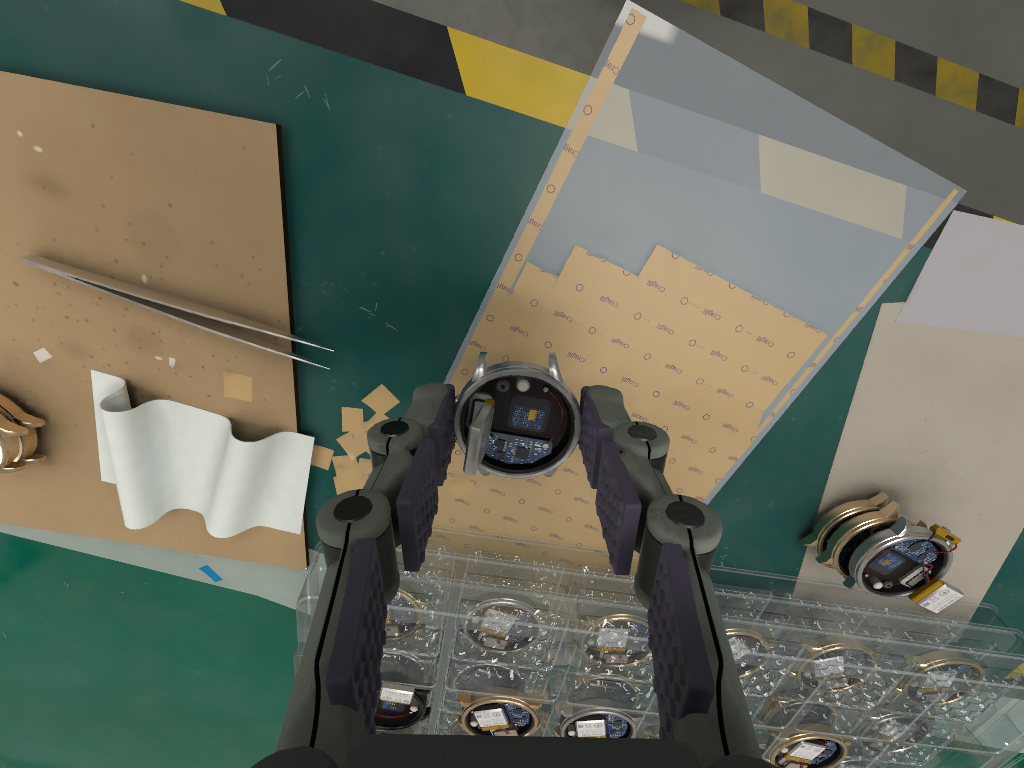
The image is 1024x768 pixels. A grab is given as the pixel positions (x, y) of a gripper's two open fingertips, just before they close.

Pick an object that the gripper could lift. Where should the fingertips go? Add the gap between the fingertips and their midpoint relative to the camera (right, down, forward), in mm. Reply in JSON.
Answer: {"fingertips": [[184, 337], [188, 274]], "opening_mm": 30, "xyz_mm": [-140, -33, 190]}

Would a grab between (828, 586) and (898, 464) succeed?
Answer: Yes

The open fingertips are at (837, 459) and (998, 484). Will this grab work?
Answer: No

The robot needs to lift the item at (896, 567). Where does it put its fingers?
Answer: [[793, 566], [950, 507]]

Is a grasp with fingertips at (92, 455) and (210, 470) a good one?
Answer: Yes

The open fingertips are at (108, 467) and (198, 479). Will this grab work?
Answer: Yes

